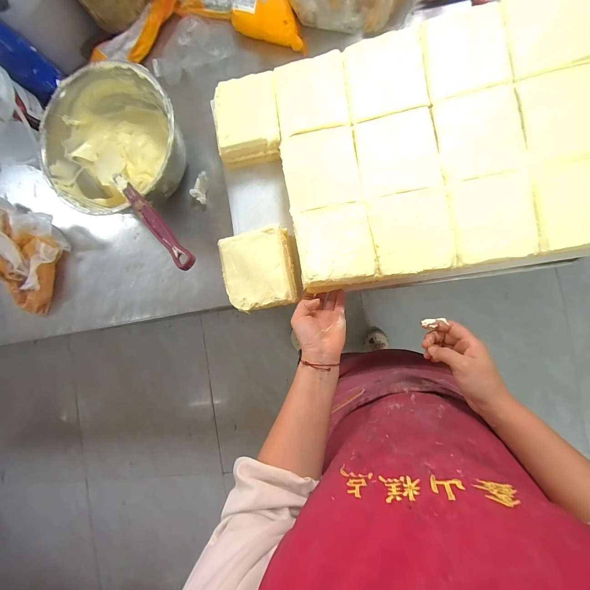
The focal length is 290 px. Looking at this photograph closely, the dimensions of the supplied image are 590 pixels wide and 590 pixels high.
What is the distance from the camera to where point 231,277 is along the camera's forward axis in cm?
46.7

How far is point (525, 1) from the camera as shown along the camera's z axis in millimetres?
398

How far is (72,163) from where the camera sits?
55.5 cm

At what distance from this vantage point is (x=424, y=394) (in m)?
0.412

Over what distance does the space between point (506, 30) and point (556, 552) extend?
59.9cm

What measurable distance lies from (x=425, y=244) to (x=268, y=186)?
283 millimetres

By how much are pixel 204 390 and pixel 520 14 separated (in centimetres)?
148.4

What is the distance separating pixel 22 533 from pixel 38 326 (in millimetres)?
1608

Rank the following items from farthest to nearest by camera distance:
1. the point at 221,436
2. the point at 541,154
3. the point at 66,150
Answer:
the point at 221,436
the point at 66,150
the point at 541,154

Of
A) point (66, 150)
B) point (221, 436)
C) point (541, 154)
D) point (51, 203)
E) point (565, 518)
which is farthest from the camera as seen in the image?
point (221, 436)

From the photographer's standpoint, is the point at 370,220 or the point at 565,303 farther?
the point at 565,303

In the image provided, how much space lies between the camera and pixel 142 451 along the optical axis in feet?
4.481

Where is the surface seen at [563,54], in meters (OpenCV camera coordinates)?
(0.367, -0.328, 0.390)

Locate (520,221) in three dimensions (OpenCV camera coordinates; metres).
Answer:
(0.315, -0.103, 0.398)

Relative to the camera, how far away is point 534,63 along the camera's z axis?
0.399 meters

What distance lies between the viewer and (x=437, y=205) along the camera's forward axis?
41.9 centimetres

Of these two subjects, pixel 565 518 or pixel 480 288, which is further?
pixel 480 288

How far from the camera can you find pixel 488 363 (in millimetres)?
353

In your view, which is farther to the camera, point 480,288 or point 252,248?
point 480,288

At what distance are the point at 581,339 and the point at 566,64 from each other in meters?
1.122

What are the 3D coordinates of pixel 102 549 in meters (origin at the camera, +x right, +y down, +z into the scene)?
(-0.891, 1.178, 1.324)

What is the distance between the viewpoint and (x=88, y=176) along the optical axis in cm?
57.0

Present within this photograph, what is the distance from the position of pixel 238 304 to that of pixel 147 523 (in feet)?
5.088
